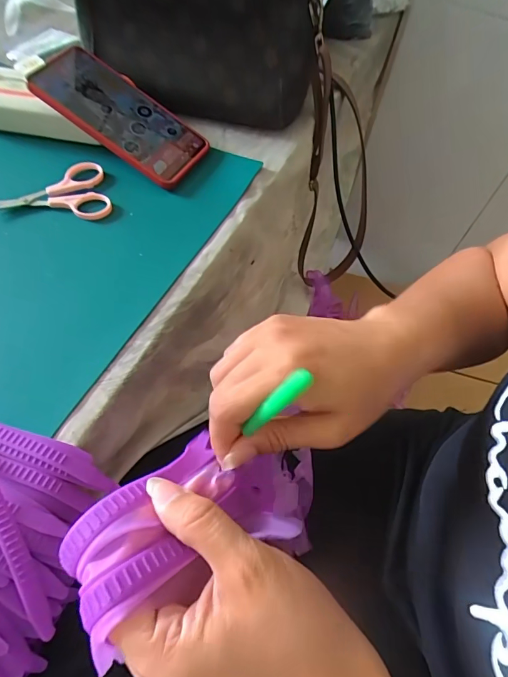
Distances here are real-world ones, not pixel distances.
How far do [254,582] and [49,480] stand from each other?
0.163m

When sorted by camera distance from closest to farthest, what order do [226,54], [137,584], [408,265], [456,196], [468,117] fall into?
[137,584] → [226,54] → [468,117] → [456,196] → [408,265]

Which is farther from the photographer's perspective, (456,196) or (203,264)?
(456,196)

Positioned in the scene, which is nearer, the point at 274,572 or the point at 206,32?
the point at 274,572

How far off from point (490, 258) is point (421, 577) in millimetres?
268

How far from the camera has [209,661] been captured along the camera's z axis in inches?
6.48

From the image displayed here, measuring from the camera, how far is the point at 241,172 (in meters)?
0.428

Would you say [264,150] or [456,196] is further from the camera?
[456,196]

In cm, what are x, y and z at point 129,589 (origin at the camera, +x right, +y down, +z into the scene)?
(-5.0, 10.1, 16.9)

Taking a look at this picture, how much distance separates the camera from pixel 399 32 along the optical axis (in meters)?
0.653

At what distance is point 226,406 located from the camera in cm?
21.5

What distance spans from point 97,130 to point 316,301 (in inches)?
18.80

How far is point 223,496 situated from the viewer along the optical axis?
221 millimetres

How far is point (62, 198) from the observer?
1.265ft

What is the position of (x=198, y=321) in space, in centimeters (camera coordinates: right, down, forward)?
(-5.2, -1.6, 39.0)

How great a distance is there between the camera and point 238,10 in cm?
37.9

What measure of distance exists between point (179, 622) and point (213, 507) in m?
0.046

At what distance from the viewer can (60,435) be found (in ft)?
0.949

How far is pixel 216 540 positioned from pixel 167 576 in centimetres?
2.5

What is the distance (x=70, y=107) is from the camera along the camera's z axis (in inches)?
15.32

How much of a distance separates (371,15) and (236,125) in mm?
307

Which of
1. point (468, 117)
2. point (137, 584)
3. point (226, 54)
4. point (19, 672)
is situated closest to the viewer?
point (137, 584)

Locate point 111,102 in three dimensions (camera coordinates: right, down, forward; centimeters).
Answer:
(-13.8, -22.9, 40.7)
